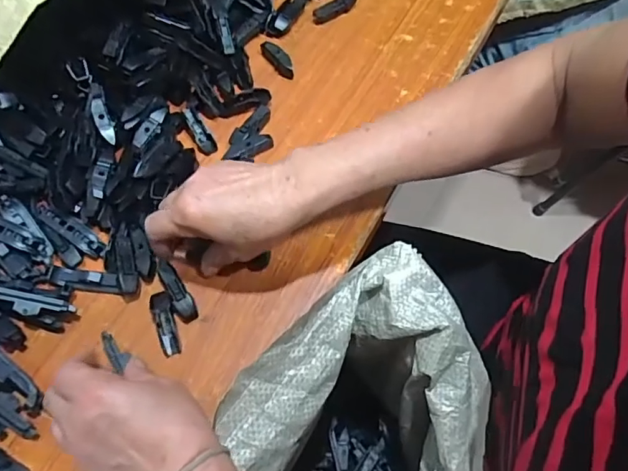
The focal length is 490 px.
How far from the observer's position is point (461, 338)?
395mm

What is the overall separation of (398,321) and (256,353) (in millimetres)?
120

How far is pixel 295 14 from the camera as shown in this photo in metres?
0.554

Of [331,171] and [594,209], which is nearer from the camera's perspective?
[331,171]

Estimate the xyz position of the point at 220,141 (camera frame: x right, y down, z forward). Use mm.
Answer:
(-94, -95, 492)

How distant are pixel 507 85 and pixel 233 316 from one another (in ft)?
0.925

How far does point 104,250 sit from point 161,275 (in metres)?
0.061

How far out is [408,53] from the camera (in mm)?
530

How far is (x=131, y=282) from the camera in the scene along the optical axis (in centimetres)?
42.0

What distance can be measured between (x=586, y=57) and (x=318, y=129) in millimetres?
243

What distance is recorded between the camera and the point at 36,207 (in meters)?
0.446

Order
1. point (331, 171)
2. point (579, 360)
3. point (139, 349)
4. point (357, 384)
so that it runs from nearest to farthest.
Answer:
point (579, 360) → point (331, 171) → point (139, 349) → point (357, 384)

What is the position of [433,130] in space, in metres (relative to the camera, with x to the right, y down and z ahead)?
(0.087, -0.076, 0.356)

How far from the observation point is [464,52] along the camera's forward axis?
0.526 m

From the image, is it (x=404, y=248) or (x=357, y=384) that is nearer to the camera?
(x=404, y=248)

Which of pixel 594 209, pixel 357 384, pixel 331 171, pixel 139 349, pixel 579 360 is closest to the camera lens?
pixel 579 360

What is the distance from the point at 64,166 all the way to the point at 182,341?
19.2cm

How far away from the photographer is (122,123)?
46.5 cm

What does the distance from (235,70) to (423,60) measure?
201 mm

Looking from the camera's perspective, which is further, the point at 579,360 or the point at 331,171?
the point at 331,171

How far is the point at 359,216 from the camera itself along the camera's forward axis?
45.0 centimetres

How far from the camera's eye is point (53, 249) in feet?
1.429

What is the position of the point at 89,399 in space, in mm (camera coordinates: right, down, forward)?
(-142, 103, 310)
